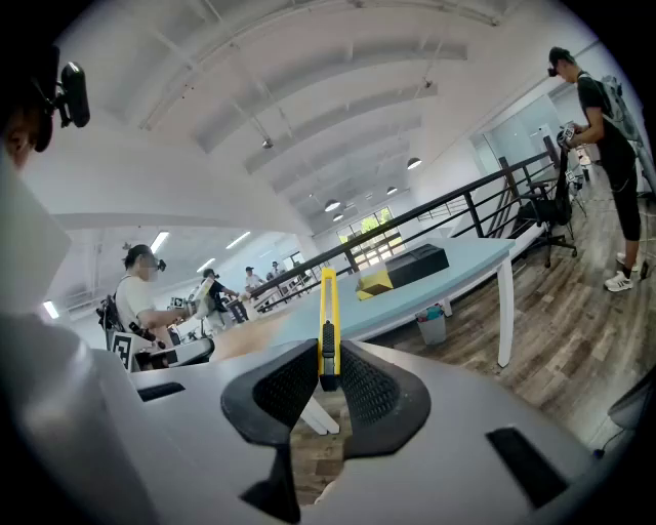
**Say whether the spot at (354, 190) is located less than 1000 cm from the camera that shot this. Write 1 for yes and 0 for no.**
1

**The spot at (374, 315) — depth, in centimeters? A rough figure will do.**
roughly 50 cm

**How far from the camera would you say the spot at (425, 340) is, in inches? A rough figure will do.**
roughly 40 in

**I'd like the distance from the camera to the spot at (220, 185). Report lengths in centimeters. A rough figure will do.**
roughly 222 cm

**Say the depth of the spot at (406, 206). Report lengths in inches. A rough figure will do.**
roughly 256 in

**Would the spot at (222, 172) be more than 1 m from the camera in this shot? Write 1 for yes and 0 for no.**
1

